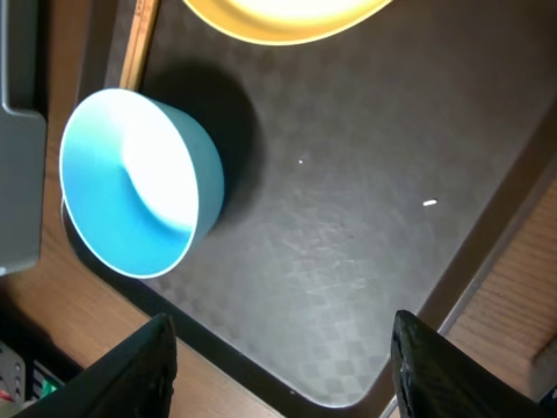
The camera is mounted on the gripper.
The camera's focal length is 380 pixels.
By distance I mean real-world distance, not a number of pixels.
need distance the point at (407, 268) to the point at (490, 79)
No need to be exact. approx. 11 centimeters
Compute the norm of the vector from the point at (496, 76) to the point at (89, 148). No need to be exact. approx. 25 centimeters
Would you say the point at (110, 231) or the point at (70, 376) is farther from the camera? the point at (70, 376)
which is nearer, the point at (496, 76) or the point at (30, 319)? the point at (496, 76)
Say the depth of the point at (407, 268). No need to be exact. approx. 22 centimeters
